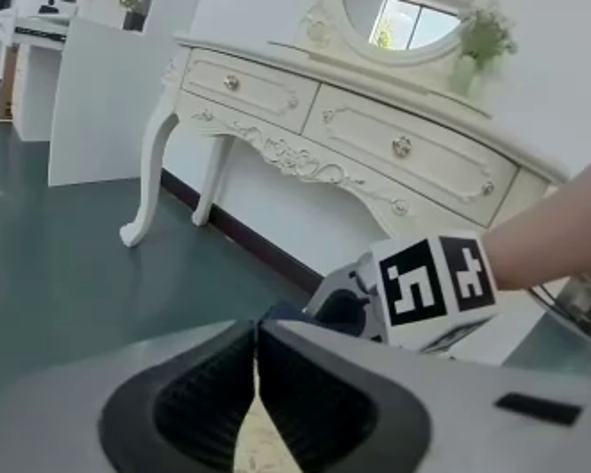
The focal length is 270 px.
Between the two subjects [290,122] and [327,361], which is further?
[290,122]

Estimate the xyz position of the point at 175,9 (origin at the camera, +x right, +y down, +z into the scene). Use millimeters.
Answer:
(-538, -1062, 898)

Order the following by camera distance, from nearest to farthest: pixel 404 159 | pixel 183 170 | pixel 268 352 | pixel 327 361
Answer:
pixel 327 361 → pixel 268 352 → pixel 404 159 → pixel 183 170

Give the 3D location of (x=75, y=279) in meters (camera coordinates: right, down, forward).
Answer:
(-0.659, 0.161, 0.668)

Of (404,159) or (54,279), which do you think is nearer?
(404,159)

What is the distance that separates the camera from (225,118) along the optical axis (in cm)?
58.7

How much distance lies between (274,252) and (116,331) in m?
0.688

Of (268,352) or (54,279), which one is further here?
(54,279)

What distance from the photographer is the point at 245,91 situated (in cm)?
55.4

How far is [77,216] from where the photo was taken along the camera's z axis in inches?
34.06

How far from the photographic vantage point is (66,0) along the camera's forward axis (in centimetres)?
108.4

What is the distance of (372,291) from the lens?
0.230 m

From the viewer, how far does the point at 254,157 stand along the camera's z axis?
1.100 metres

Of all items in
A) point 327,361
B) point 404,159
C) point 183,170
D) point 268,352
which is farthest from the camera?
point 183,170

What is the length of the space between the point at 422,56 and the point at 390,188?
55.7 centimetres

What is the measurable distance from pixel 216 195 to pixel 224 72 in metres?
0.744

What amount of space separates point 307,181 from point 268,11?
0.847m

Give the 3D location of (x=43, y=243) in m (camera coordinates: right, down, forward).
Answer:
(-0.840, 0.064, 0.682)

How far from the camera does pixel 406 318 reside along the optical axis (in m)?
0.190

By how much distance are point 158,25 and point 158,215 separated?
911mm

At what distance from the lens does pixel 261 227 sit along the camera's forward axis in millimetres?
1174

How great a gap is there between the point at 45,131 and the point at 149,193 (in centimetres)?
114.3

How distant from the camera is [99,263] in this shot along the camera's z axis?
2.503ft
